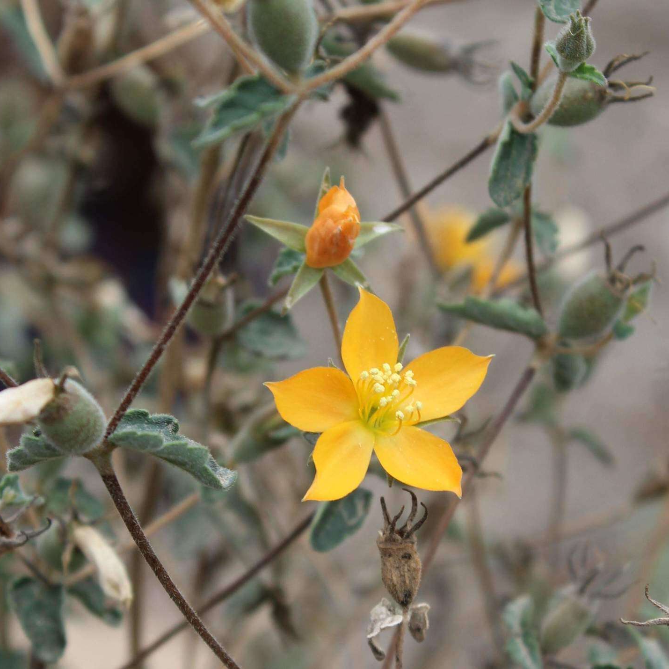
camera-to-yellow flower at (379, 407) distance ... 20.4 cm
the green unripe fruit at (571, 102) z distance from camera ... 19.6 cm
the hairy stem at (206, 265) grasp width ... 0.2 cm
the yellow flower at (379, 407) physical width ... 3.2 cm
